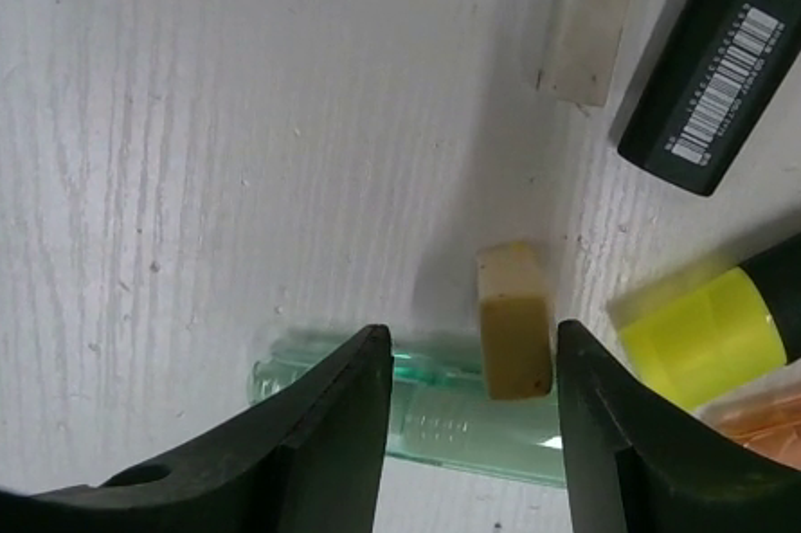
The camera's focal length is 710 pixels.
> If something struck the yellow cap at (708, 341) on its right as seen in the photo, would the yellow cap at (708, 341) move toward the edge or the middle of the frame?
the middle
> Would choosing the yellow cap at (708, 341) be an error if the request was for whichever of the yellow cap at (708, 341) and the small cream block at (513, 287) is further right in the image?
no
